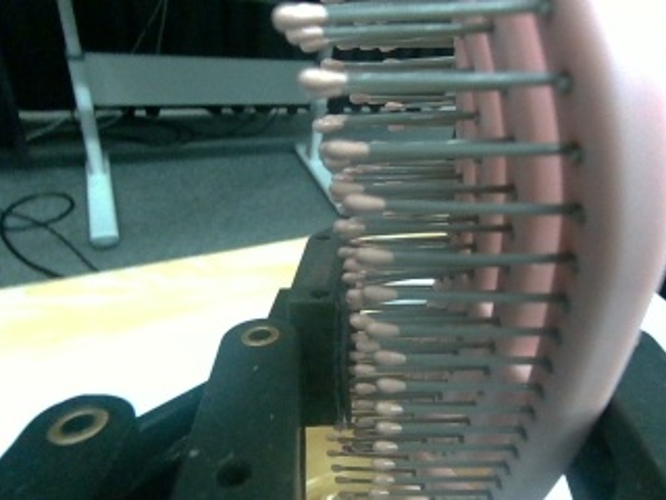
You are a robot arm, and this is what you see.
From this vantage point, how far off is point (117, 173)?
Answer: About 157 cm.
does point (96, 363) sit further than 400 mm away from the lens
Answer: No
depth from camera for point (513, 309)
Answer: Estimated at 6 cm.
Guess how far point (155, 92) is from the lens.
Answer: I'd say 147 cm.
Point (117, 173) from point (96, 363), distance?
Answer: ~146 cm
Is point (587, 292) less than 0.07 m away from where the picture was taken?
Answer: Yes
